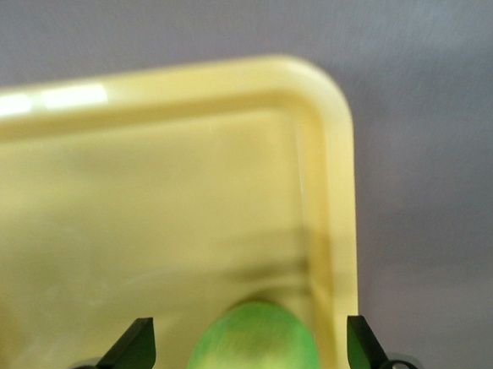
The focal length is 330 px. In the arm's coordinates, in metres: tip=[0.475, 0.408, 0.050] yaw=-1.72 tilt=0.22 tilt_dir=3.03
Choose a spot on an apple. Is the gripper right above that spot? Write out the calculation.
Apple: pixel (254, 359)
Spot straight below the gripper: (254, 273)
Gap right in the picture ≈ 0.002 m
Gap up in the picture ≈ -0.013 m
Picture right, in the arm's axes = (cos(yaw), sin(yaw)) = (cos(-1.72), sin(-1.72)) = (-0.149, -0.989)
Picture up, in the arm's axes = (-sin(yaw), cos(yaw)) = (0.989, -0.149)
Move = gap right · picture right + gap up · picture up = 0.002 · (-0.149, -0.989) + (-0.013) · (0.989, -0.149) = (-0.013, 0.000) m
Target = tip + move = (0.475, 0.408) + (-0.013, 0.000) = (0.462, 0.408) m
Length of the move = √((-0.013)² + 0.000²) = 0.013 m
Lined up (within 0.02 m)? 0.013 < 0.02, so yes
